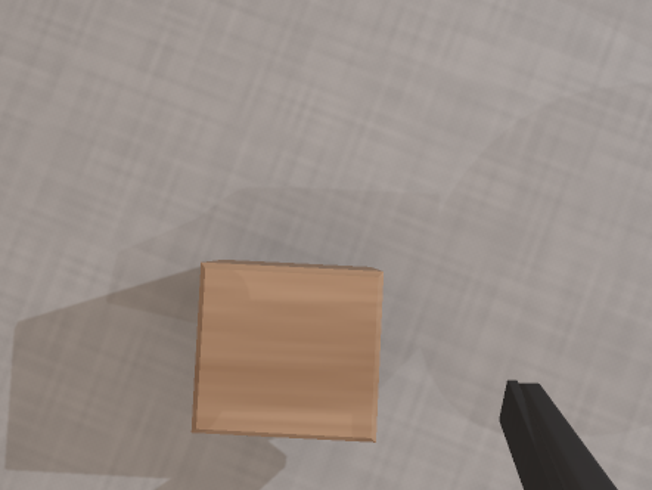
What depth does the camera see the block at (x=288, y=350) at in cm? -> 13.2
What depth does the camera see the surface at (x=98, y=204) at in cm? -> 16.4
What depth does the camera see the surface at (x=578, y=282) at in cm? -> 16.6
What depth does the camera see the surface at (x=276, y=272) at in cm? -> 13.2
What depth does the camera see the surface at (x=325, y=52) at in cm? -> 16.5
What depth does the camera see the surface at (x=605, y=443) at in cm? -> 16.6
